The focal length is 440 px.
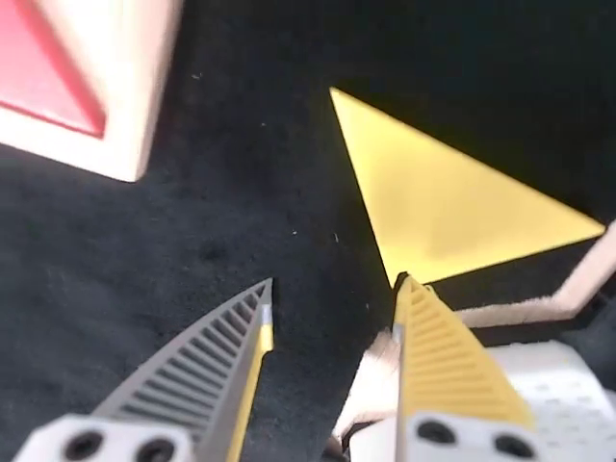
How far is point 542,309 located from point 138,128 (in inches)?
5.93

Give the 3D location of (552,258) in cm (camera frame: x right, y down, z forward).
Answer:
(8.7, 1.1, 14.9)

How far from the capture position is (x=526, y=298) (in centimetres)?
15.8

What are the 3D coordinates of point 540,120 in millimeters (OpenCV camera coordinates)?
(71, -31, 129)

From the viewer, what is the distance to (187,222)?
145 mm

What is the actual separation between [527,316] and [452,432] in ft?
0.346

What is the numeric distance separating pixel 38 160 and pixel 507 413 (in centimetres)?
14.2

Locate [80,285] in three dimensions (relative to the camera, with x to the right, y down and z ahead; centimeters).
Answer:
(-7.7, 2.1, 15.6)

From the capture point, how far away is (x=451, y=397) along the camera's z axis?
8.6 cm

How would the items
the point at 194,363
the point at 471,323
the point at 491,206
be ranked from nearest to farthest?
the point at 194,363, the point at 491,206, the point at 471,323

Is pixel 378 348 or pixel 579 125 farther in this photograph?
pixel 378 348

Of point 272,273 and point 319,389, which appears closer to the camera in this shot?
point 272,273

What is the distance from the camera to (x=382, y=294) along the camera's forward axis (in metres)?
0.156

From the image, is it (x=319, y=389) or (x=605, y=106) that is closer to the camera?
(x=605, y=106)

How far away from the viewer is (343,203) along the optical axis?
5.54 inches

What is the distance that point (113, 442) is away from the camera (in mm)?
70

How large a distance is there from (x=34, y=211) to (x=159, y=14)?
7.6 cm

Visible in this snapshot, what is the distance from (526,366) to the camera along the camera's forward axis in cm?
15.9

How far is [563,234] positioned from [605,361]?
64 millimetres

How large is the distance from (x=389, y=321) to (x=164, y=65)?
0.371 ft

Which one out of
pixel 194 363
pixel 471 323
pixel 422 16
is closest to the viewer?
pixel 194 363

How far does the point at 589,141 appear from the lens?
131mm

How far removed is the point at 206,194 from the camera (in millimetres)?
140
